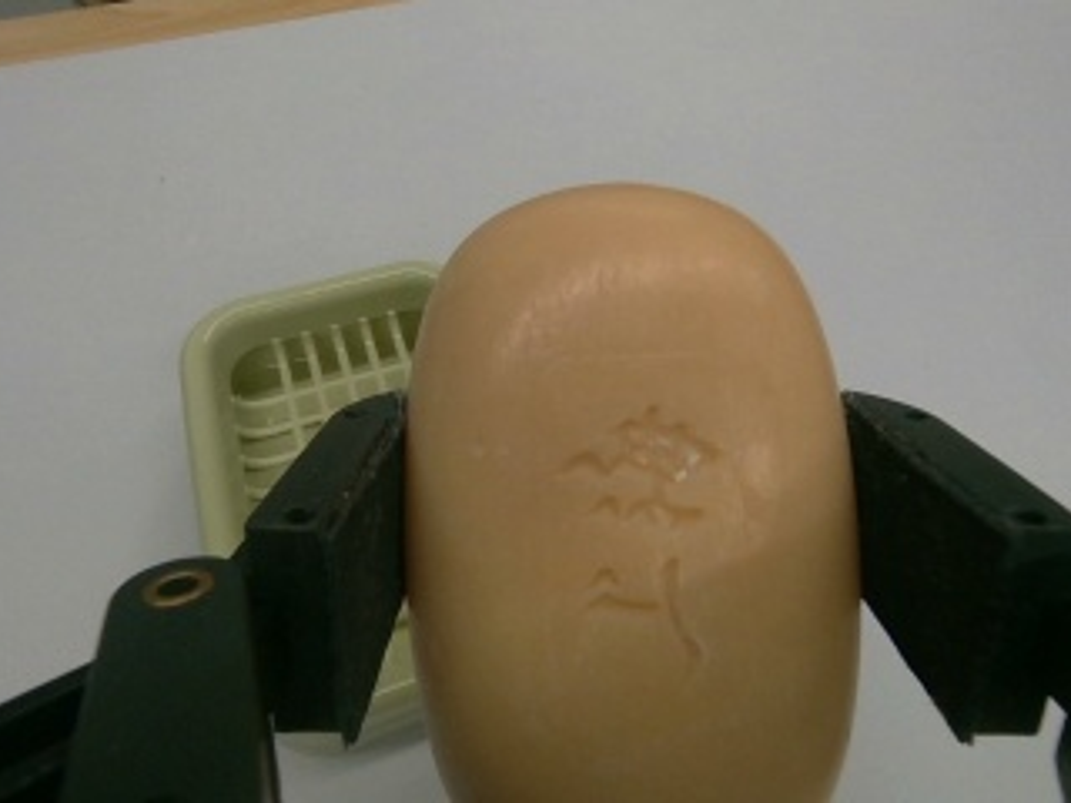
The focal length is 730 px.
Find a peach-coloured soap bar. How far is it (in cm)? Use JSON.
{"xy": [630, 530], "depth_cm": 7.6}
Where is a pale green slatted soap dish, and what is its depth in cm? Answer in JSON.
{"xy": [299, 349], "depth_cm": 21.9}
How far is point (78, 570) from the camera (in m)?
0.198
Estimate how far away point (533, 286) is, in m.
0.082
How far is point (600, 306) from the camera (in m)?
0.081
